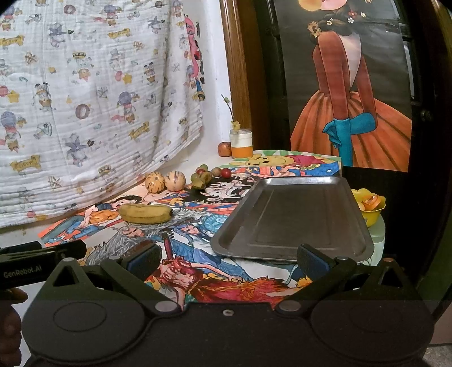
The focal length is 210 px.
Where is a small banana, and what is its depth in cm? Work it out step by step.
Pixel: (134, 213)
Opposite edges: (145, 204), (145, 224)
Size in pixels = 224 − 204 = 20 px
Real size ≈ 3.4 cm
Distance = focal length × real size / size in pixels = 210 × 3.4 / 20 = 35.7 cm
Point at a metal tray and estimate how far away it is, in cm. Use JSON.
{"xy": [284, 213], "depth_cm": 34.1}
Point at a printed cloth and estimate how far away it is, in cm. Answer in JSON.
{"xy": [101, 92], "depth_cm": 38.2}
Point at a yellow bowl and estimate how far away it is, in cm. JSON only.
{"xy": [361, 194], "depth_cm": 74.7}
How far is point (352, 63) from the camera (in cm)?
66.0
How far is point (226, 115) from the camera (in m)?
0.83
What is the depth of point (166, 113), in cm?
59.4
